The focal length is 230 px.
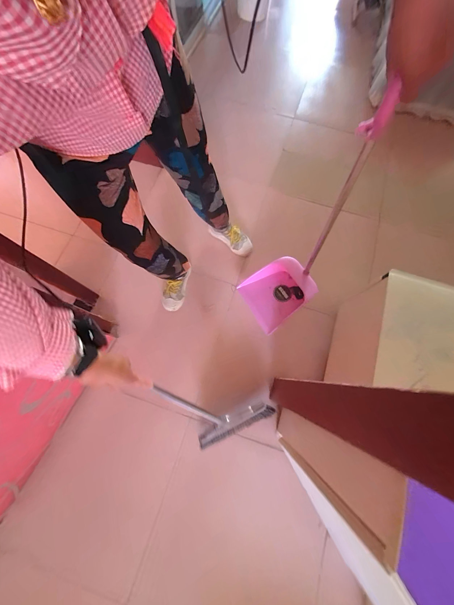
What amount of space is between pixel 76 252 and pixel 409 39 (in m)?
1.278

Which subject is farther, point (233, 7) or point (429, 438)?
point (233, 7)

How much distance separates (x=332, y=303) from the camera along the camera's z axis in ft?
3.962

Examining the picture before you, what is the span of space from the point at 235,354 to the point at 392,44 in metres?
0.906

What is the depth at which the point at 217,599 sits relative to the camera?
0.819 meters

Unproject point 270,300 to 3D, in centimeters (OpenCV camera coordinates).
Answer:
(19.0, -1.0, 102.4)

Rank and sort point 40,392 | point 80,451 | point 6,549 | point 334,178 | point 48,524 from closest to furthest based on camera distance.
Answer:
point 40,392
point 6,549
point 48,524
point 80,451
point 334,178

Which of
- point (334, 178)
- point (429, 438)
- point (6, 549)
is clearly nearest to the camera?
point (429, 438)

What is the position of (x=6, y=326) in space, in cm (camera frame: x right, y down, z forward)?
(-25.0, 2.8, 26.4)

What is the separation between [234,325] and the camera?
1.052 meters

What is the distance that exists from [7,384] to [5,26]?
0.353 m

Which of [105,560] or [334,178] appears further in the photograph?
[334,178]

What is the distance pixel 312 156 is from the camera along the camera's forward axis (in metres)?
1.613

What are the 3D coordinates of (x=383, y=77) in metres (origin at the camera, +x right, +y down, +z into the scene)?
(0.929, -1.339, 1.388)

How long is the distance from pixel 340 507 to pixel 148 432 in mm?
1163

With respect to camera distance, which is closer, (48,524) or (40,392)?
(40,392)

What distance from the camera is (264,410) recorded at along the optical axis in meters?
0.883

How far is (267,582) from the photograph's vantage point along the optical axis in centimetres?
83.3

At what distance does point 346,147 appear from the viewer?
4.994 feet

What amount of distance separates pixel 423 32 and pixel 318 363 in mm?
913

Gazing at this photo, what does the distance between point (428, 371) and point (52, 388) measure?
1.155 m

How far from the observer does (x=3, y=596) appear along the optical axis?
838 millimetres

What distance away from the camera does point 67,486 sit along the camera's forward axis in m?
1.058
